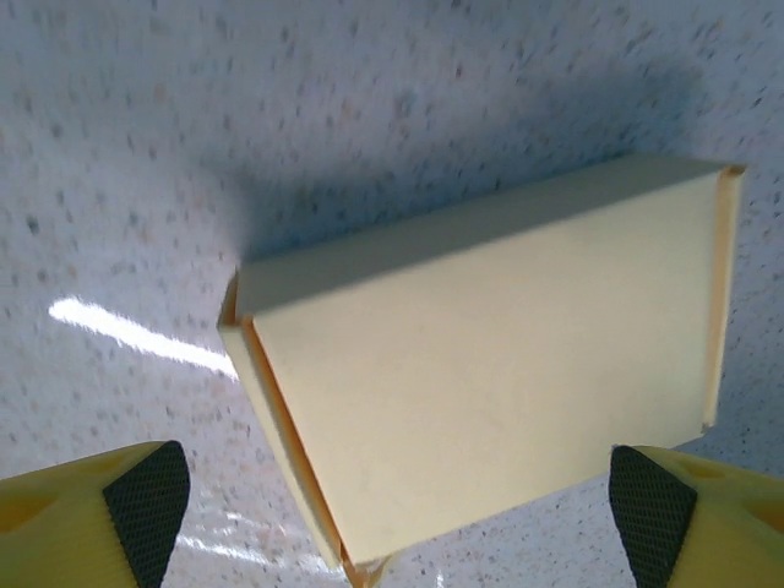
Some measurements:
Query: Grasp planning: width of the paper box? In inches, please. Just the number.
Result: 4.2
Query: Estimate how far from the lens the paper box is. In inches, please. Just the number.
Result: 5.5
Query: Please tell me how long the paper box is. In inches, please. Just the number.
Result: 6.0
